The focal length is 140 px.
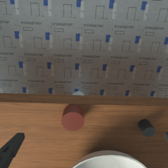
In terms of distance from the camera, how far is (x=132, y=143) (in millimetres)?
265

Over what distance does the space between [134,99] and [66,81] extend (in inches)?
25.40

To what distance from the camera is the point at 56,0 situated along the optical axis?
2.256 feet

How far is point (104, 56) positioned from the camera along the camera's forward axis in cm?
80.7

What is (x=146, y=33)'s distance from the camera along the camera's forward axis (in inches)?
30.15

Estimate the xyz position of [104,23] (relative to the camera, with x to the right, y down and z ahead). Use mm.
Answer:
(107, -323, 738)

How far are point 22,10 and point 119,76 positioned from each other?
2.131 feet

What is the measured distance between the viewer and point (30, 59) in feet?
2.617

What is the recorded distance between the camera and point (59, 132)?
249 millimetres

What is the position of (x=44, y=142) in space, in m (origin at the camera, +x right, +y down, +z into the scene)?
(-0.076, 0.111, 0.258)

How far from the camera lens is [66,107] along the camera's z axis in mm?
225

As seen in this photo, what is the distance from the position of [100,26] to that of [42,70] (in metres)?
0.413

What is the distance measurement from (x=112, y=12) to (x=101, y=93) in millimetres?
472

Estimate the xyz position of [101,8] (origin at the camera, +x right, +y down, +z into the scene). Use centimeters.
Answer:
(9.2, -38.8, 71.0)

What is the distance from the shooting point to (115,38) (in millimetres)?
770

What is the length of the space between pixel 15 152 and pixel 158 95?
39.05 inches

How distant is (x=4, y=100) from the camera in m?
0.223
